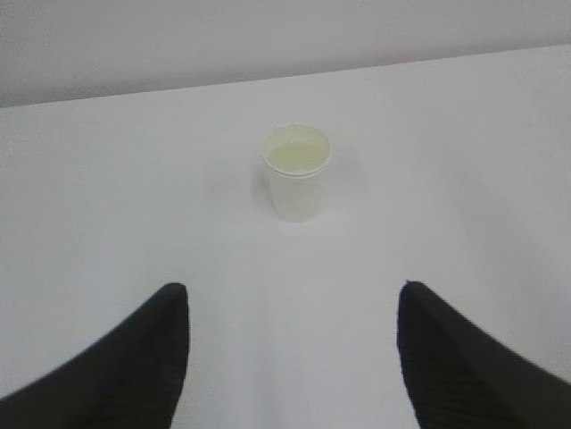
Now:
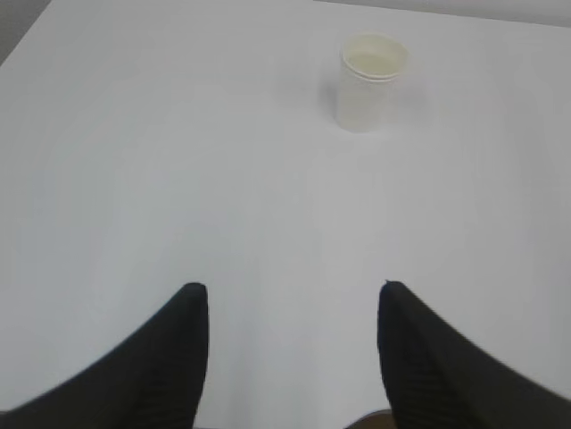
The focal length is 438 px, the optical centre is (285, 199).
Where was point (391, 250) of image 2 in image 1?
[367, 357]
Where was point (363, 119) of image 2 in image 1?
[304, 210]
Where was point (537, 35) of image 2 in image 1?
[453, 69]
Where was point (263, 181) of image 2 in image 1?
[214, 309]
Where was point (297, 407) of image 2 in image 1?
out of view
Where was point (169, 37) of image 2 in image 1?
[84, 162]
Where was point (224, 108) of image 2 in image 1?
[157, 231]
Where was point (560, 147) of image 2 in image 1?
[506, 187]
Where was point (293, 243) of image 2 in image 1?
[261, 379]
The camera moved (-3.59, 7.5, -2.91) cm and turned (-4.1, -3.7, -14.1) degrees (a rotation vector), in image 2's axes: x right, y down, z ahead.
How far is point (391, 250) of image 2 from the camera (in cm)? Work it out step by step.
In image 1: (367, 357)
Lens distortion: small
With the camera's turn undone = (367, 357) rotated by (4.1, 3.7, 14.1) degrees = (357, 343)
Disparity in y = 343 - 250 = 93 px
Pixels from centre = 343 - 199 = 144 px
Depth = (focal length * move down - pixels from centre * move ahead) / disparity = (438 * 7.5 - 144 * (-2.91)) / 93 = (3285 - (-419.04)) / 93 = 3704.04 / 93 = 39.8 cm
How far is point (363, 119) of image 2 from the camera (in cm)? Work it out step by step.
In image 1: (304, 210)
Lens distortion: small
With the camera's turn undone = (304, 210) rotated by (4.1, 3.7, 14.1) degrees = (333, 187)
Disparity in y = 187 - 119 = 68 px
Pixels from centre = 187 - 199 = -12 px
Depth = (focal length * move down - pixels from centre * move ahead) / disparity = (438 * 7.5 - (-12) * (-2.91)) / 68 = (3285 - 34.92) / 68 = 3250.08 / 68 = 47.8 cm
